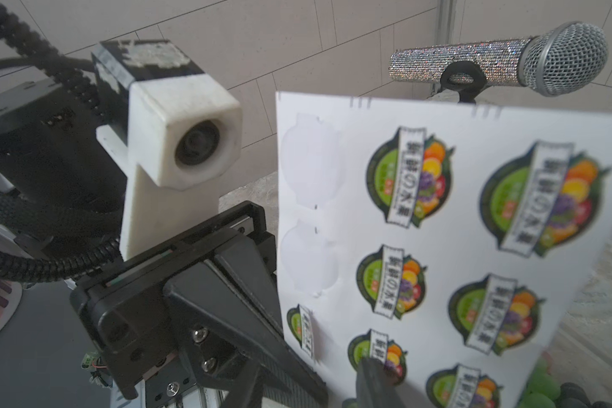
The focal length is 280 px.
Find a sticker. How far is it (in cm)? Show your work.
Pixel: (409, 165)
Edges: (384, 214), (435, 138)
Size in pixels = √((435 - 384)² + (214 - 138)²) = 92 px
Physical size ≈ 2.0 cm
Distance = focal length · physical size / size in pixels = 280 · 2.0 / 92 = 6.1 cm
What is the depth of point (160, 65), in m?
0.10
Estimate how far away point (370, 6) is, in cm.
60.3
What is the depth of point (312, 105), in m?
0.07
